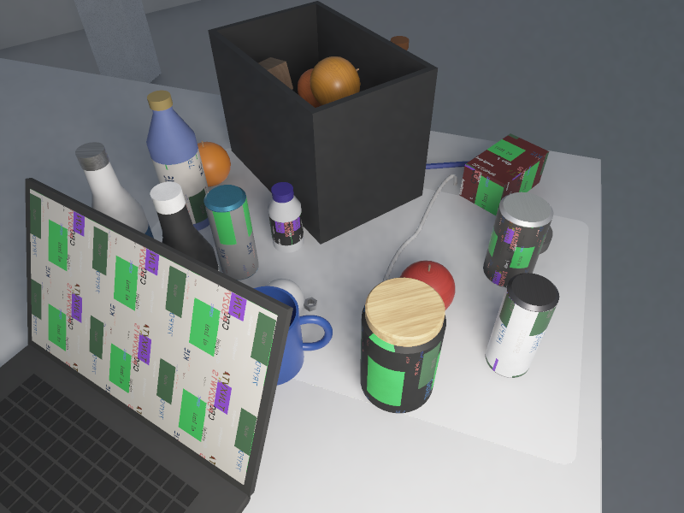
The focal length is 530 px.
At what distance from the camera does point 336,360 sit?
2.122 ft

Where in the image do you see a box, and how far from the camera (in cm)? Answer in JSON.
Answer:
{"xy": [503, 172], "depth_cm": 80.3}

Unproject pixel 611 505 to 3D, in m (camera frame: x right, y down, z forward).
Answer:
(0.723, 0.668, 1.409)

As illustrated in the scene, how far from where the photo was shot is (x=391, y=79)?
78.9cm

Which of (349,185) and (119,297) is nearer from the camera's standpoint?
(119,297)

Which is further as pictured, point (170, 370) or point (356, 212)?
point (356, 212)

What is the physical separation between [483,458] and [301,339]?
0.237m

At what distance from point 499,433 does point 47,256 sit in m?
0.540

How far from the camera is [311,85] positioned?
75.7 cm

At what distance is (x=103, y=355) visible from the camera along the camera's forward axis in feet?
1.919

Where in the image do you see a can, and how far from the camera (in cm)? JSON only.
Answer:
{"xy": [521, 323], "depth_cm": 55.1}

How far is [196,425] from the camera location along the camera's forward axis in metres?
0.536

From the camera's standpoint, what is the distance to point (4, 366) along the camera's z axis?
2.082 feet

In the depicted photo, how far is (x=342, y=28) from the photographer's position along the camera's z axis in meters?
0.840

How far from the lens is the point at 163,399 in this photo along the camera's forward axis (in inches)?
21.73

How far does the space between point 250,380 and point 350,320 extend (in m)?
0.230

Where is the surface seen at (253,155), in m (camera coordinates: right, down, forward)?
(-0.147, -0.168, 0.872)

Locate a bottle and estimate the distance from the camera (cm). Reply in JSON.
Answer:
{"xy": [285, 219], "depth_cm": 73.1}

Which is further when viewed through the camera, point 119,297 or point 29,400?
point 29,400

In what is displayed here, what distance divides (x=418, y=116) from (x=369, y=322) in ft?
1.181
